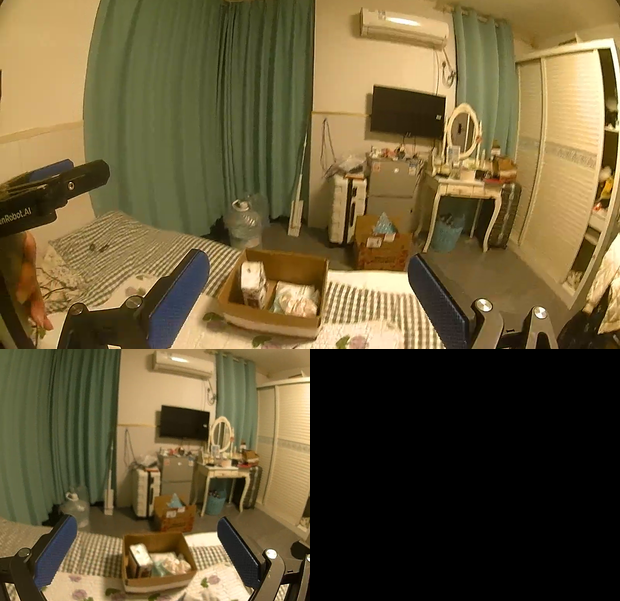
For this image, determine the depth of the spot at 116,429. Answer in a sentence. The distance between the camera and the spot at 116,429 comes out to 2.14 metres.
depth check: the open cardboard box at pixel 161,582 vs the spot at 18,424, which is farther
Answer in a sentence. Of the open cardboard box at pixel 161,582 and the spot at 18,424, the camera is farther from the spot at 18,424.
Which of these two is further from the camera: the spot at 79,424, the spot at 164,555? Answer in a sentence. When the spot at 79,424 and the spot at 164,555 are compared by camera distance, the farther is the spot at 79,424.
